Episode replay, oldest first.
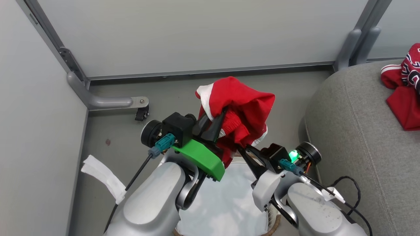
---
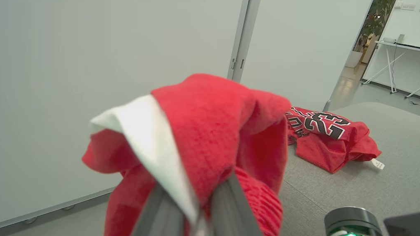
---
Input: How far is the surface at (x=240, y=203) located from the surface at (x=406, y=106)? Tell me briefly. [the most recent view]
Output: approx 3.780 meters
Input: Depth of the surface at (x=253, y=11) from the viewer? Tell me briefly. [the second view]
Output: The depth is 0.694 meters.
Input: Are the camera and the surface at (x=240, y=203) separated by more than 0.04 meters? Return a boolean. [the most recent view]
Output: True
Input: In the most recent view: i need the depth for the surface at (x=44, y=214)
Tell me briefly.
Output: That's 0.568 meters.
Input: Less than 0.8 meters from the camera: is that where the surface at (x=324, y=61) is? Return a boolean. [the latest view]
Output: False
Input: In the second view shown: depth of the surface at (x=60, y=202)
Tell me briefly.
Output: Roughly 0.543 meters.
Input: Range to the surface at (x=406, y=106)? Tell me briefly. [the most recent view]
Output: Close to 2.807 meters.
